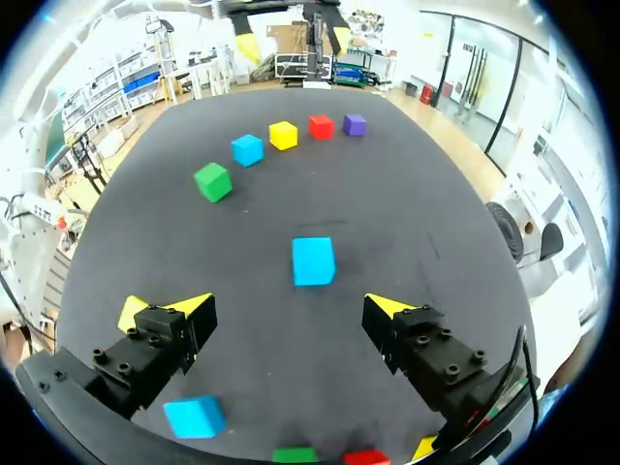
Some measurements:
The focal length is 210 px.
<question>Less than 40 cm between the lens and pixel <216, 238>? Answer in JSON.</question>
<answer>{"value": true}</answer>
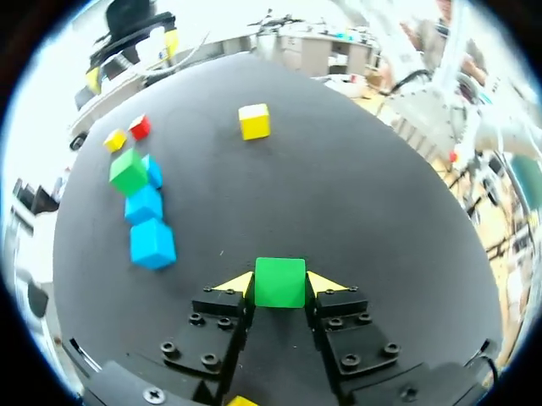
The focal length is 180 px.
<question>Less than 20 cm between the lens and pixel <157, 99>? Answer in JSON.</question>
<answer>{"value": false}</answer>
